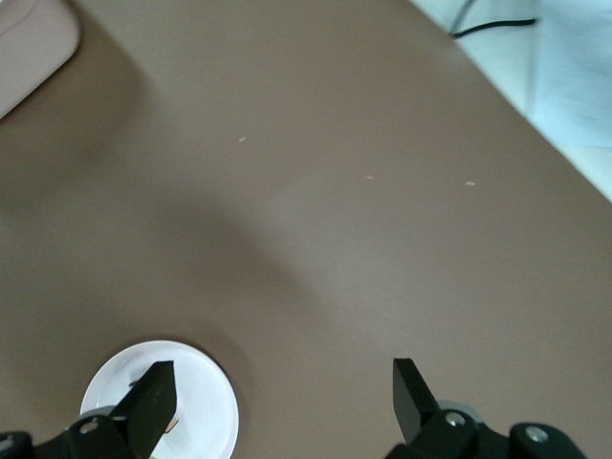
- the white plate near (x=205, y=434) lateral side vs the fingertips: Left.
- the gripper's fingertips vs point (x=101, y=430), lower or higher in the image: Higher.
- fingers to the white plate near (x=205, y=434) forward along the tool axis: 25 centimeters.
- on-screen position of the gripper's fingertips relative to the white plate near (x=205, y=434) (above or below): Above.
